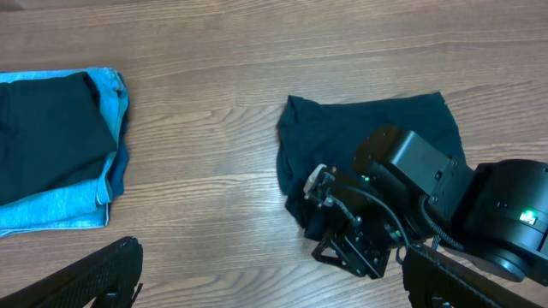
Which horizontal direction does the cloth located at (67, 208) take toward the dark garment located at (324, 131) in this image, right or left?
Right.
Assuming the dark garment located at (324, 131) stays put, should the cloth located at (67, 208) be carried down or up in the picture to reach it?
Up.
